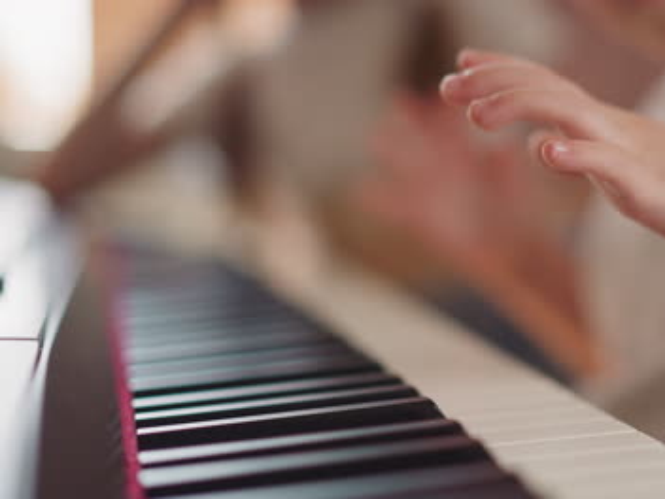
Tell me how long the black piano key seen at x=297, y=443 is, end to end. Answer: 90 millimeters
